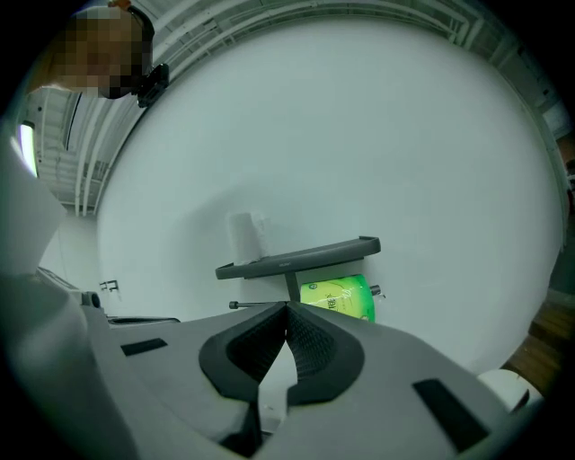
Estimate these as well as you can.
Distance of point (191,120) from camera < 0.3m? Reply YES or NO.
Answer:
NO
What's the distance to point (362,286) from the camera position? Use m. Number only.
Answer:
0.171
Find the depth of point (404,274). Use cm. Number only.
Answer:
23.0
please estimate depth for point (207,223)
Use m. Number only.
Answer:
0.348
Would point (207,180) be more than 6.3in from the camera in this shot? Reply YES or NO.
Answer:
YES
